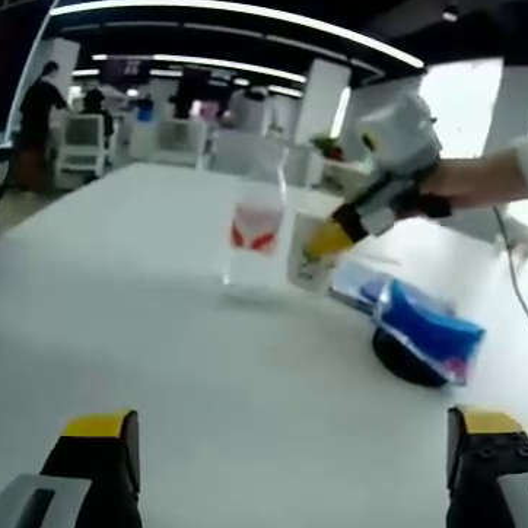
Input: Numbering the items starting from the image's right edge, which gets number 1, the blue plastic packet @ (444,339) or the bottle @ (255,254)?
Output: the blue plastic packet
Input: Explaining to a person looking back at the camera: is the bottle @ (255,254) on their right or left relative to the blue plastic packet @ (444,339)?
Output: right
Input: Which is nearer to bumping into the top border of the picture: the blue plastic packet @ (444,339) or the bottle @ (255,254)?
Output: the bottle
